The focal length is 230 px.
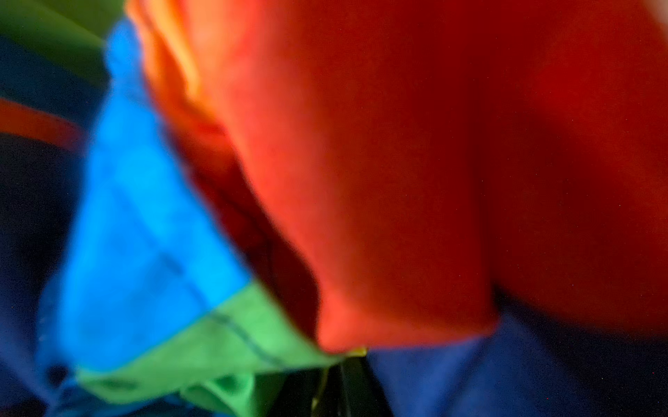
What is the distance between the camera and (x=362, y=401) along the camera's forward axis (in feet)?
0.199

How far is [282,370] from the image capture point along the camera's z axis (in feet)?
0.219

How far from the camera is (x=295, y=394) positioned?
0.063 metres

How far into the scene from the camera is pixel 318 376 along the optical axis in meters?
0.070

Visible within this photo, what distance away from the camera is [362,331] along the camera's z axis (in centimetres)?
6.1
